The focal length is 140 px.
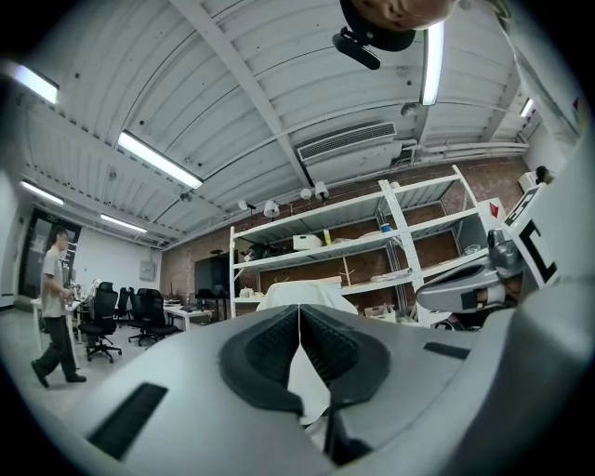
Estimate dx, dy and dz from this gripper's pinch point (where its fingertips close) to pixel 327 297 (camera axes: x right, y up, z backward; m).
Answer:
(0.123, -0.208, -0.463)

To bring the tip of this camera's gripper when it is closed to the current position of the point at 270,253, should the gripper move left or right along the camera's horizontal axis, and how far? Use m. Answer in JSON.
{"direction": "left", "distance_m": 0.302}

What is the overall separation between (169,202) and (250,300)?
8.697ft

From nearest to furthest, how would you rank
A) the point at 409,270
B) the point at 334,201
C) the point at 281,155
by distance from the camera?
the point at 409,270
the point at 281,155
the point at 334,201

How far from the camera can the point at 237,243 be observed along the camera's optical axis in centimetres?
262.1

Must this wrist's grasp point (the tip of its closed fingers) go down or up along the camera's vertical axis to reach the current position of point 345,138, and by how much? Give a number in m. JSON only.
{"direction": "up", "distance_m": 1.234}

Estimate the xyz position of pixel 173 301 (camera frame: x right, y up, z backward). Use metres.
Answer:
(-2.976, -1.540, -2.542)

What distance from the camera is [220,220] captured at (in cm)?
281.9

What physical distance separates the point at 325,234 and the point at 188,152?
2123 mm

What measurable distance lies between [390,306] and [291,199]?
207.3 centimetres

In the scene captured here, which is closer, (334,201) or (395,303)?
(395,303)

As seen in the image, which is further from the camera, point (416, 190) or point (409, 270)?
point (416, 190)

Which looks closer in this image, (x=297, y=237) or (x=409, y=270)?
(x=409, y=270)

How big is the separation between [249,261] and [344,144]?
1.852 m

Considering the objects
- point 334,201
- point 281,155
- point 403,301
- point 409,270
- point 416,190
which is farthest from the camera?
point 334,201

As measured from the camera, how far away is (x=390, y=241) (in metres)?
1.605

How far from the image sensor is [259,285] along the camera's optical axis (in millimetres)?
2120

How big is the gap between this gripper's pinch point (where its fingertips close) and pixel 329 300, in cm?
52.5

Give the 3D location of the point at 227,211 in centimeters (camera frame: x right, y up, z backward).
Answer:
(-160.9, 60.2, -300.0)

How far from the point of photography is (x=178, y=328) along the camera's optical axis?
2.469 m

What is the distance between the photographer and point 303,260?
6.109 feet

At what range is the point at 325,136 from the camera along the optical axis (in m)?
1.622

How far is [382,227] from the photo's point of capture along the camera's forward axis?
1215 millimetres

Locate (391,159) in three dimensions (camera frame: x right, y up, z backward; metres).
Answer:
(1.436, 1.194, -1.738)

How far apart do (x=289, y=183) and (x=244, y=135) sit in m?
1.171

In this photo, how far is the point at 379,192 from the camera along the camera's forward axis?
4.113ft

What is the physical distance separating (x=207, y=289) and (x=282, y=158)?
2.408m
